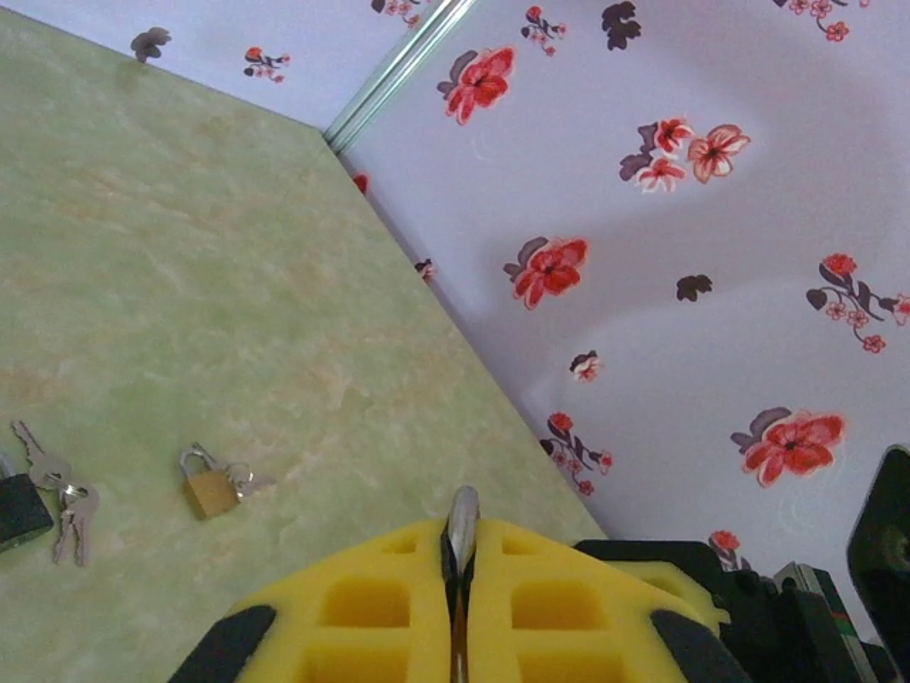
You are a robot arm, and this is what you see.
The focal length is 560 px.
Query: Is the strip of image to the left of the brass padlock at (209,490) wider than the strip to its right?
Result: No.
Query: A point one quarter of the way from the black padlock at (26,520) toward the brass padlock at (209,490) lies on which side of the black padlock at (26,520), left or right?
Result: Right.
